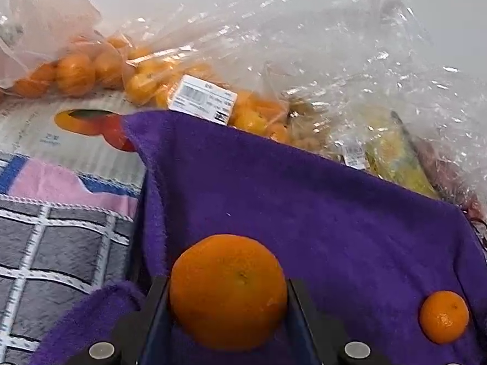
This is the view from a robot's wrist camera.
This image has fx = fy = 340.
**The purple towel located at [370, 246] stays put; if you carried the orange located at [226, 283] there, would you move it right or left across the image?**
right

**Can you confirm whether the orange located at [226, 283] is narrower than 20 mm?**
no

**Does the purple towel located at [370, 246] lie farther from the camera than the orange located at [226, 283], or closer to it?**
farther

